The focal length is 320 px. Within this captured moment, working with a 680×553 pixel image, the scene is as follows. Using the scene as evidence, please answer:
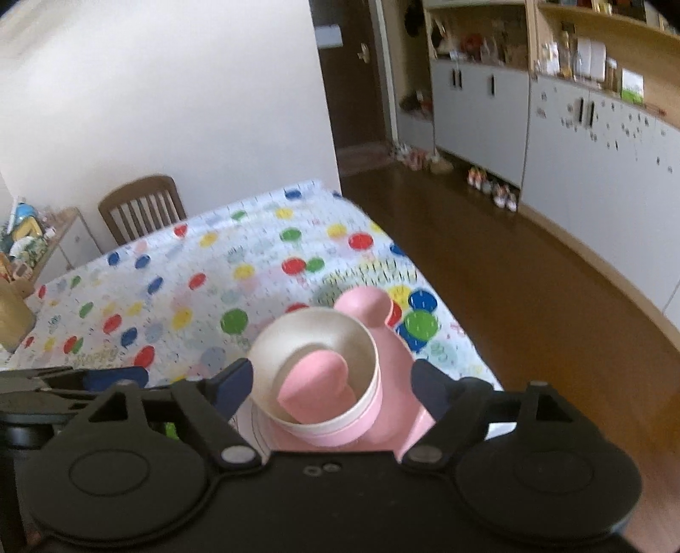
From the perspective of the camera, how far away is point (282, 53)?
1084 millimetres

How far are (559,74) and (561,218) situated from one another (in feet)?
3.00

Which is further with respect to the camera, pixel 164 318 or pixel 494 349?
pixel 494 349

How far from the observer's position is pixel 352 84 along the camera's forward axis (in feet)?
8.69

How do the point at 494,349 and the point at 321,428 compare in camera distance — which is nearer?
the point at 321,428

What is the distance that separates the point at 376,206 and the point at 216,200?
45.38 inches

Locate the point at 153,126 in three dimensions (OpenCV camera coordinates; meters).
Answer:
(-0.781, -0.707, 1.080)

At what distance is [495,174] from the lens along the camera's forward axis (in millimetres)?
1978

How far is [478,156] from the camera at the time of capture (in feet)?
6.76

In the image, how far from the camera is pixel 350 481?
50mm

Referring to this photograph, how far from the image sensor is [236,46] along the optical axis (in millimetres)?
999

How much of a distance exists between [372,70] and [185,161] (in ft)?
7.81

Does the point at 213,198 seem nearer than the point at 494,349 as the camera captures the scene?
No

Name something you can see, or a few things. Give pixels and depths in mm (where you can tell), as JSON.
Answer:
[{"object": "wooden chair", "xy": [140, 209], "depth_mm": 1230}, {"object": "brown floor", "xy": [509, 277], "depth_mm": 1470}, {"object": "white bowl", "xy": [315, 340], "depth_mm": 296}, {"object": "small cluttered side table", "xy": [34, 237]}]

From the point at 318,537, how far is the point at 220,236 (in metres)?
0.69

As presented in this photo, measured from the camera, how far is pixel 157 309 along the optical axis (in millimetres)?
514

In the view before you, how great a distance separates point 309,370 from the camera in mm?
286

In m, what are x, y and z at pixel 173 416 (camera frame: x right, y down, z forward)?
(-0.046, 0.036, 0.078)
